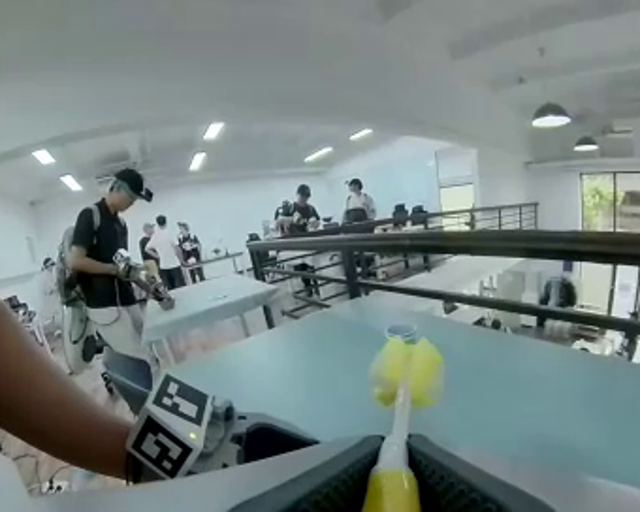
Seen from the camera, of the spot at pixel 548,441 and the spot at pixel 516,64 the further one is the spot at pixel 516,64.
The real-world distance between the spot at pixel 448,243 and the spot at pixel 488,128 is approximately 548.8 centimeters.
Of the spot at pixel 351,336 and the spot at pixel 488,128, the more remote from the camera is the spot at pixel 488,128.
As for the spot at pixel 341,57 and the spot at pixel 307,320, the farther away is the spot at pixel 341,57.
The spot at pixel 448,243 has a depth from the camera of 89.2 centimeters.
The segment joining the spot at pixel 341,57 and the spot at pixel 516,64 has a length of 313.3 centimeters.
